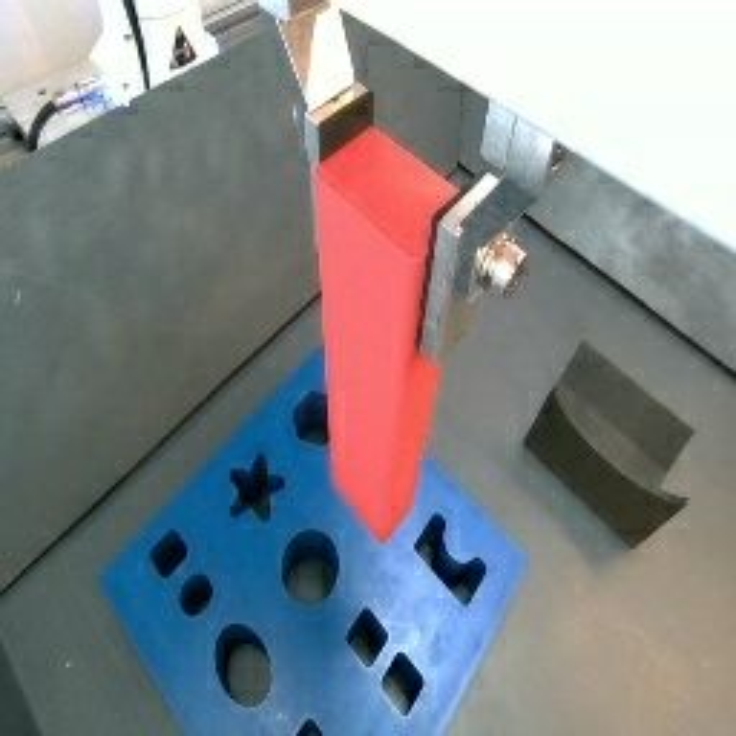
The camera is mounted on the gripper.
At what distance from the camera does the blue board at pixel (283, 429) appear in millimetres?
Answer: 383 mm
Estimate, in the real 3D scene, the distance from point (567, 648) to point (265, 205). [millimetres]
Answer: 415 mm
What depth does the camera see point (265, 205) at in millimetres?
Answer: 470 mm
what is distance of point (102, 41) to the camera
[millimetres]
Answer: 626 mm
